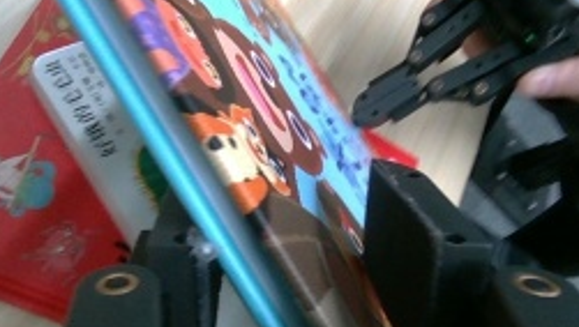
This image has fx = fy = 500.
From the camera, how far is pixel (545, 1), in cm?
26.1
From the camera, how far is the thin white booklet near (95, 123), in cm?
21.3
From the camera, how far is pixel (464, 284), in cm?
7.5
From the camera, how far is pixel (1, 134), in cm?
20.8
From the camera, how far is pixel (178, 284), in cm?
7.3
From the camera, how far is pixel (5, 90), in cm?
21.5
